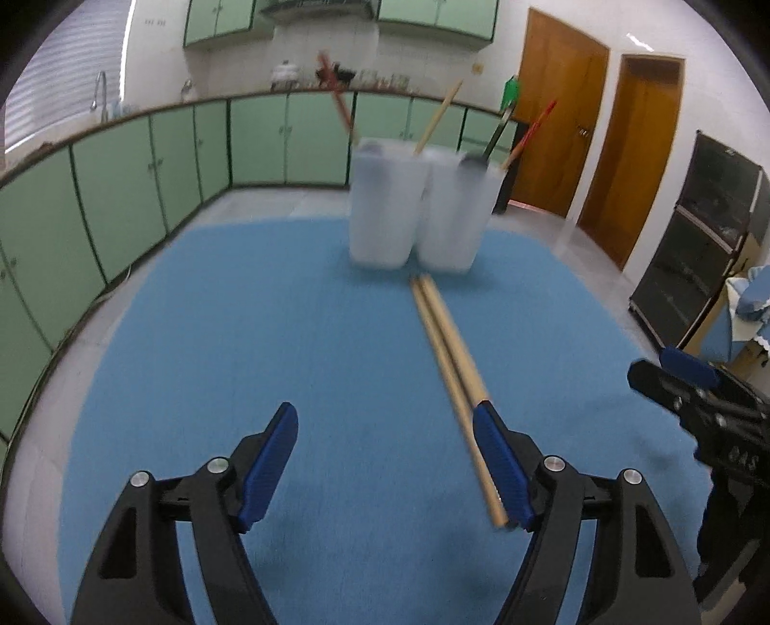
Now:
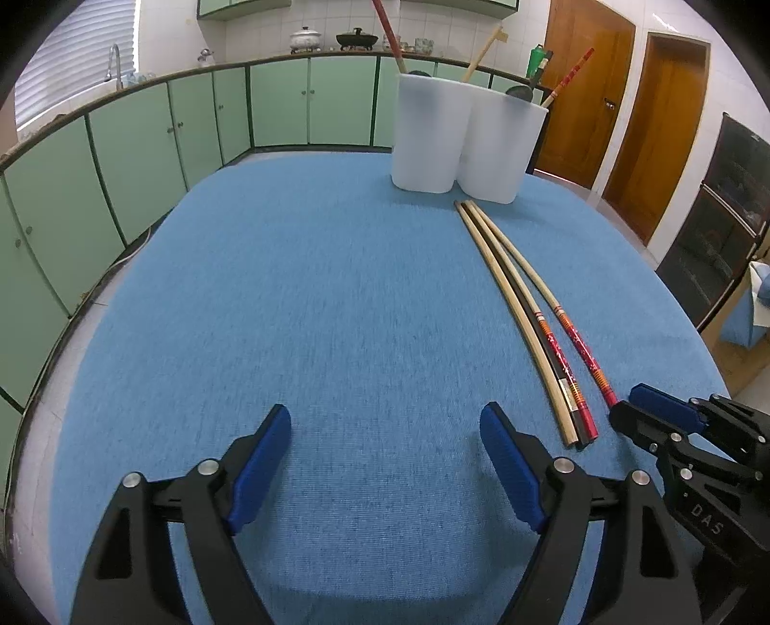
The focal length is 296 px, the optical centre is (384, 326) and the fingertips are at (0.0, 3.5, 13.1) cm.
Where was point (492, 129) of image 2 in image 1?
[447, 200]
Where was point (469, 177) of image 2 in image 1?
[425, 247]
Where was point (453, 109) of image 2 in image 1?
[406, 185]
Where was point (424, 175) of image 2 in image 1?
[379, 250]
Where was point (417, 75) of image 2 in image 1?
[372, 153]
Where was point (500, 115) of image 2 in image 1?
[455, 187]
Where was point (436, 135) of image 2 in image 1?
[390, 212]
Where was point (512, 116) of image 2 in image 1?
[467, 187]
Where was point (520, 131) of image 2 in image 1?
[476, 199]
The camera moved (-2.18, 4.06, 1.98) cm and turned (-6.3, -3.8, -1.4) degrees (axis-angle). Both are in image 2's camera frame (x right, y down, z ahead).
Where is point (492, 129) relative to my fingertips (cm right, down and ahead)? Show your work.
Match in image 1: (447, 200)
Lens distortion: too large to triangulate
Depth ≈ 21.9 cm
Right of the camera ≈ 10.1 cm
Down from the camera ≈ -18.6 cm
From the fingertips = (right, down, depth) - fingertips = (10.1, -18.6, 21.9) - (0.0, 3.5, 13.1) = (10.1, -22.1, 8.8) cm
Would the fingertips close on that exact spot? no
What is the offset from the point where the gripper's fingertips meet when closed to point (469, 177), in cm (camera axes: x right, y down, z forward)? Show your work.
Match in image 1: (425, 247)
Lens distortion: too large to triangulate
Depth ≈ 27.3 cm
Right of the camera ≈ 8.9 cm
Down from the camera ≈ -15.7 cm
From the fingertips = (right, down, depth) - fingertips = (8.9, -15.7, 27.3) - (0.0, 3.5, 13.1) = (8.9, -19.2, 14.2) cm
Would the fingertips close on that exact spot? no
